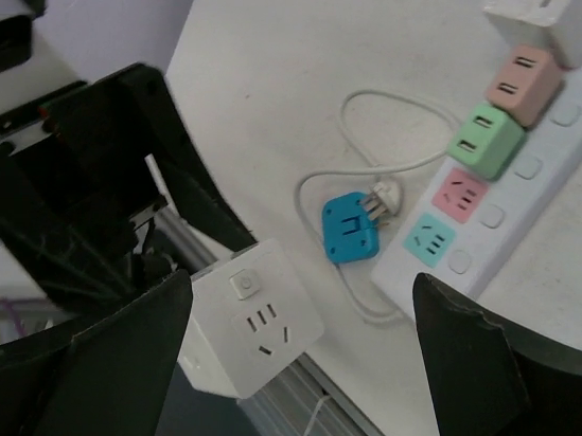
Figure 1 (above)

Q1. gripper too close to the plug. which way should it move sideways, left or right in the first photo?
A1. left

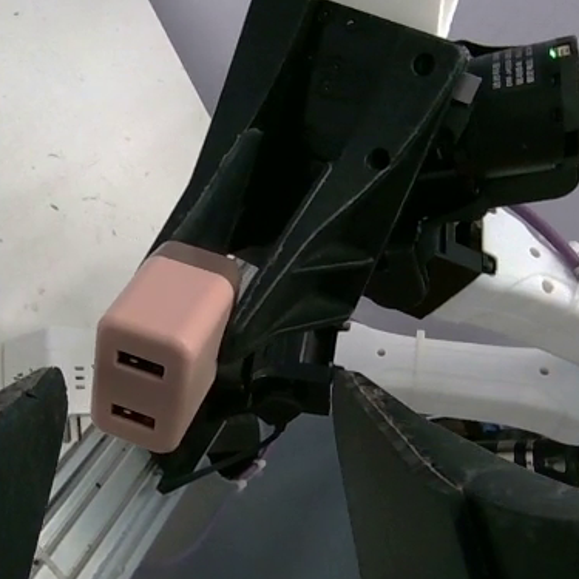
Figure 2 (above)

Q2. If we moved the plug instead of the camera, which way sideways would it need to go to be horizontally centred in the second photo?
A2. right

